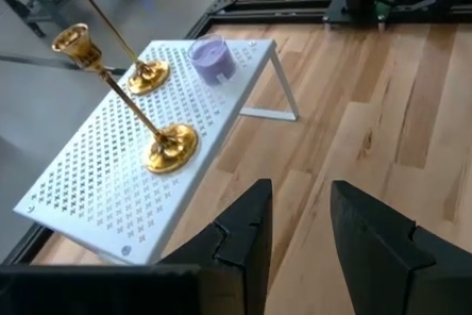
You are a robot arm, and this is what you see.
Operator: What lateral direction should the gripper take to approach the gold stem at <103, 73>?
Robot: left
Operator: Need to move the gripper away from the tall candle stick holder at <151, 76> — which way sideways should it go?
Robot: right
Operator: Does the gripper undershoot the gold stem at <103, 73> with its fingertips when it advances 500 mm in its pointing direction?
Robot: no
